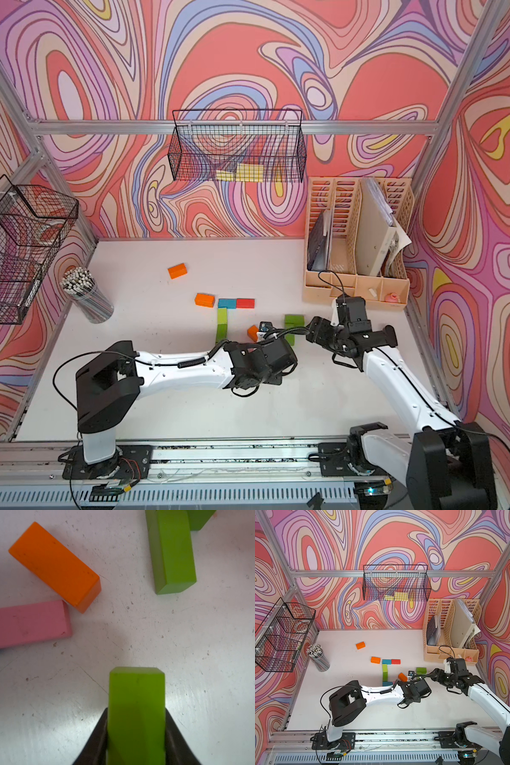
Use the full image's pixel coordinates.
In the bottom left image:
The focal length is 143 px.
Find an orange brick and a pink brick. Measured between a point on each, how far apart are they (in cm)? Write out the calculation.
Orange brick: at (55, 566), depth ≈ 10.5 cm
Pink brick: at (25, 623), depth ≈ 11.2 cm
Difference in the image plane ≈ 4.8 cm
Depth difference = 11.2 - 10.5 = 0.7 cm
Straight-line distance = √(difference in the image plane² + depth difference²) = √(4.8² + 0.7²) = 4.9 cm
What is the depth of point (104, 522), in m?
0.139
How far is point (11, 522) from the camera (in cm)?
12.5
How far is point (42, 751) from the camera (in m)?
0.126
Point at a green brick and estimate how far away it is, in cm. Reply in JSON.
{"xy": [136, 686], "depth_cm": 7.8}
